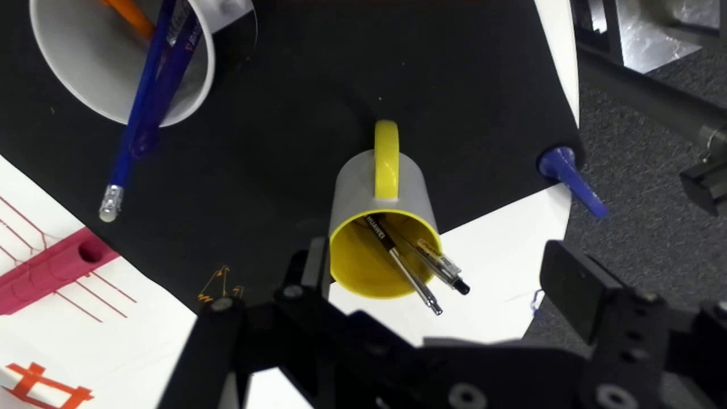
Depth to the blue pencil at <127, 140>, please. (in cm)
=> 21.9 centimeters
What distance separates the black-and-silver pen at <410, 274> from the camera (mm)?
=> 297 millimeters
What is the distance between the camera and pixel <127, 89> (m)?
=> 0.241 meters
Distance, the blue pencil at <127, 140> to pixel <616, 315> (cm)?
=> 23.0 centimeters
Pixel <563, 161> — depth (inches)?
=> 13.3 inches
